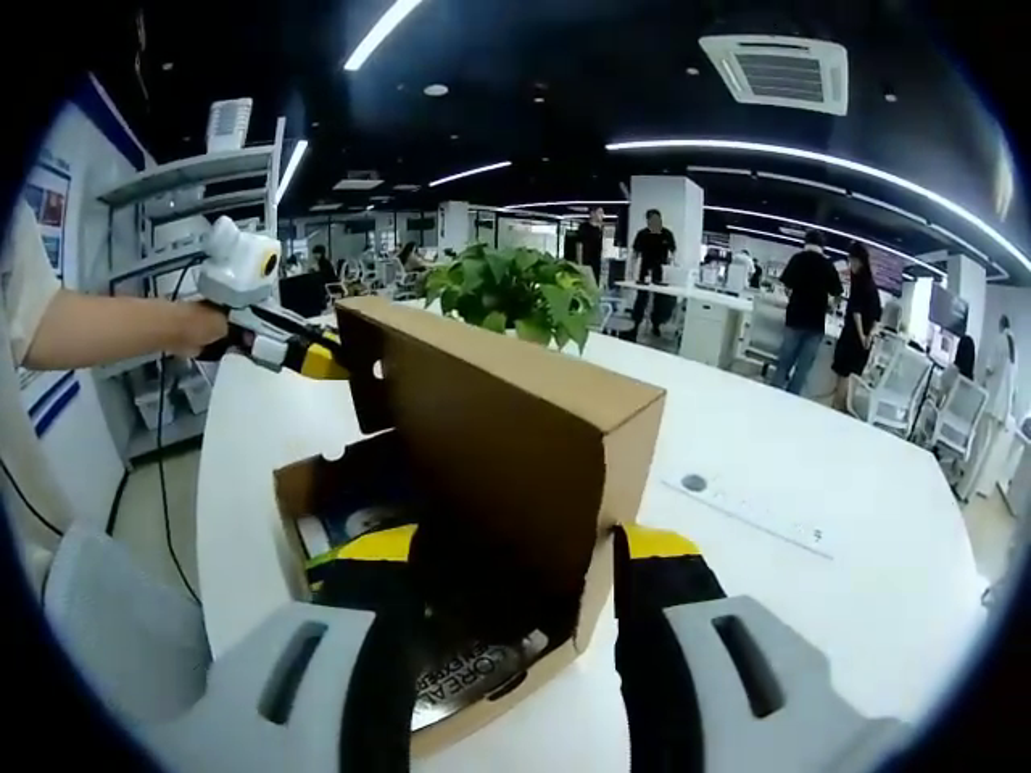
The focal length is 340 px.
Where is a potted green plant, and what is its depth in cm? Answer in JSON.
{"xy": [532, 293], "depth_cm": 62.1}
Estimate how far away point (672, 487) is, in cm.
41.8
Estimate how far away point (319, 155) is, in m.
3.491
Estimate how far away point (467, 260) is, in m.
0.593
